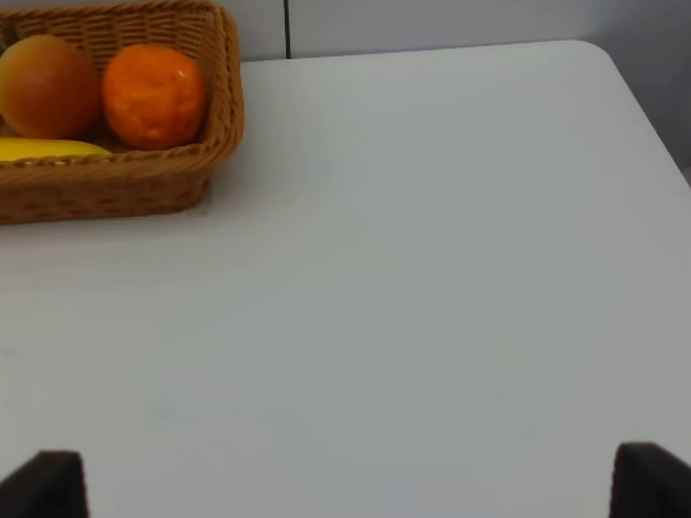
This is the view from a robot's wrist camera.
The estimated depth of the surface at (604, 388) from the camera is 17 in.
In camera coordinates, the surface at (561, 25) has a depth of 26 in.
The camera sees the surface at (501, 496) at a depth of 15 in.
